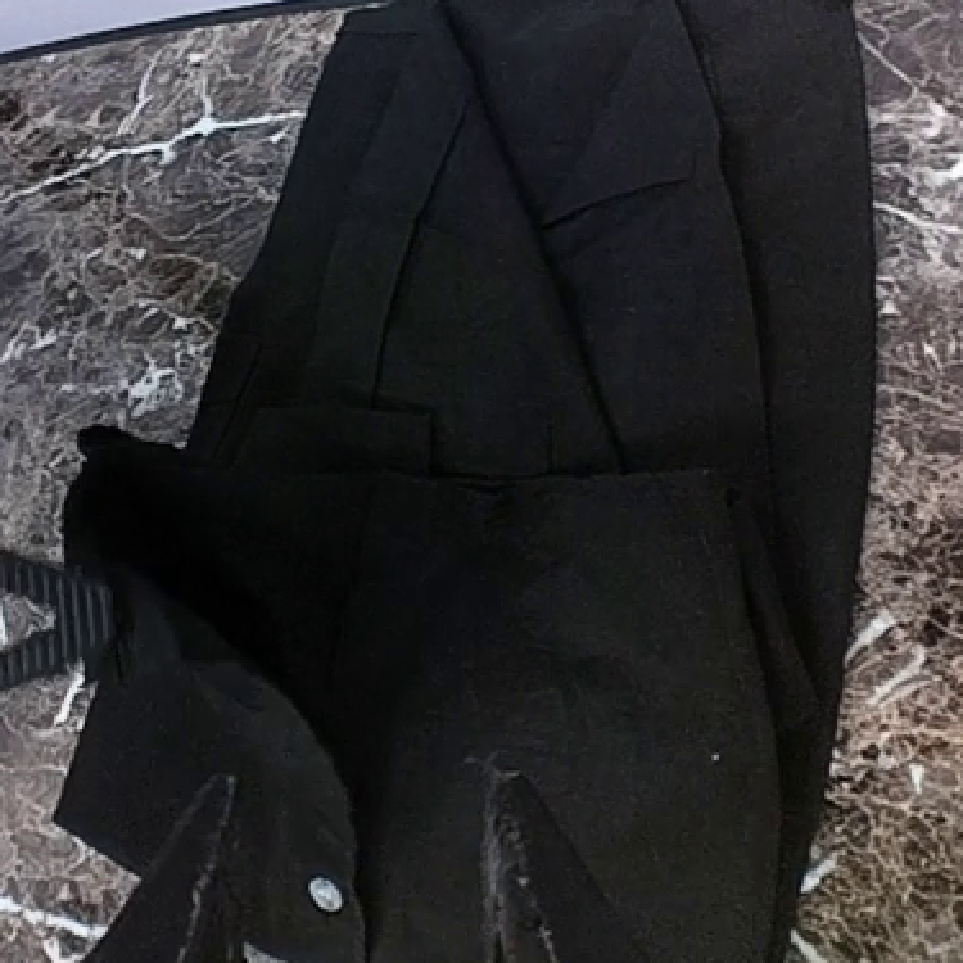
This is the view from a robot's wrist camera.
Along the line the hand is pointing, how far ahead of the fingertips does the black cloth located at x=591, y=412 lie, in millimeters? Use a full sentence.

Measured along the approach axis, the fingertips are short of the black cloth located at x=591, y=412 by 191mm.

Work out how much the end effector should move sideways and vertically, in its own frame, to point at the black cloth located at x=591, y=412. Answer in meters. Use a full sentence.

The alignment correction needed for the black cloth located at x=591, y=412 in the gripper frame is 0.076m to the right and 0.052m down.

